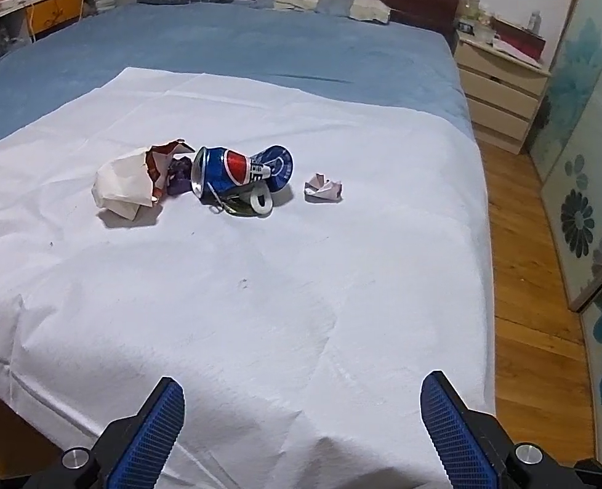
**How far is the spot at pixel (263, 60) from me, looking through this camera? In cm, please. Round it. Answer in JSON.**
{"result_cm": 86}

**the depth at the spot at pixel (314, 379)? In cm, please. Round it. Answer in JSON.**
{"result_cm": 23}

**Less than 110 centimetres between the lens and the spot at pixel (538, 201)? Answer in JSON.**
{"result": false}

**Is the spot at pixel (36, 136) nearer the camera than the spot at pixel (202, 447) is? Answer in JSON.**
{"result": false}

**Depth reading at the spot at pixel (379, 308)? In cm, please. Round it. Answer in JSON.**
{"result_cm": 29}

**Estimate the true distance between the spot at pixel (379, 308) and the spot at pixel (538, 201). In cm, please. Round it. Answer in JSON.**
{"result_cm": 154}

